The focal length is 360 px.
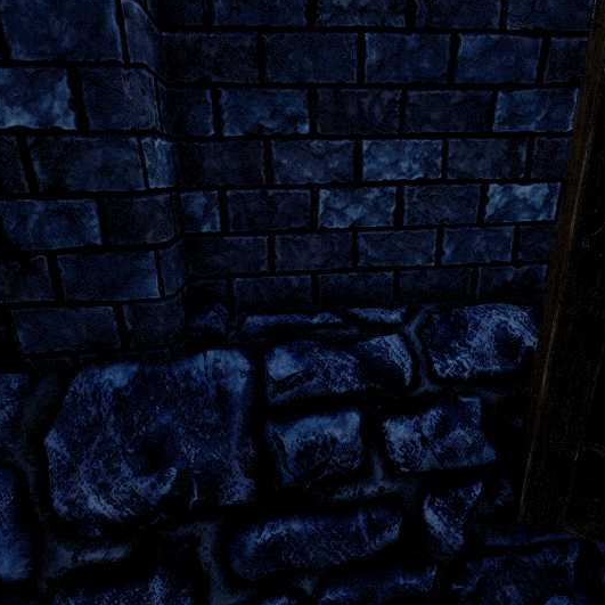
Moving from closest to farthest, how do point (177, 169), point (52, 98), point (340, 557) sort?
point (52, 98) < point (340, 557) < point (177, 169)

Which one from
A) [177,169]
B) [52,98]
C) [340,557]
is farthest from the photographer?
[177,169]

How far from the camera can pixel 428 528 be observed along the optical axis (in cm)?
133

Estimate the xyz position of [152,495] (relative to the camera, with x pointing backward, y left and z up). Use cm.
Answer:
(-118, 47, -60)

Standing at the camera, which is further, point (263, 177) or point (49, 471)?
point (263, 177)

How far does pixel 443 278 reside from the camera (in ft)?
5.52

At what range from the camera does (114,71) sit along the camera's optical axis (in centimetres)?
108

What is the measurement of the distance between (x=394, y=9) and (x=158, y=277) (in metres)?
1.32

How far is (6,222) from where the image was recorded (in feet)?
3.94

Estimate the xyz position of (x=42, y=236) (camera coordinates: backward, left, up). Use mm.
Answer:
(-1221, 856, 221)

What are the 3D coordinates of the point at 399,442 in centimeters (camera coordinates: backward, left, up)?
(-133, -35, -50)

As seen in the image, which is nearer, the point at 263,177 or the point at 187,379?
the point at 187,379

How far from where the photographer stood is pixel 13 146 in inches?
44.4

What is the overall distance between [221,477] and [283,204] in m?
1.05

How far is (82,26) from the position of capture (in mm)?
1037

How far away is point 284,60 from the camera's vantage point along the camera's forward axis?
1.35m

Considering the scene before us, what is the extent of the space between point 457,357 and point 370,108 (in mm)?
1058

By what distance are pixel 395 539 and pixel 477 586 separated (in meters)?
0.44

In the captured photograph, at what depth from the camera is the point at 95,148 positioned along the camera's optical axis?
1.14m

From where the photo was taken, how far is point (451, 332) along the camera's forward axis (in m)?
1.55

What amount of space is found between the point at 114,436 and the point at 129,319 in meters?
0.39

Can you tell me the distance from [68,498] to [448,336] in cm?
145

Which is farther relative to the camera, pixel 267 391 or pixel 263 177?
pixel 263 177
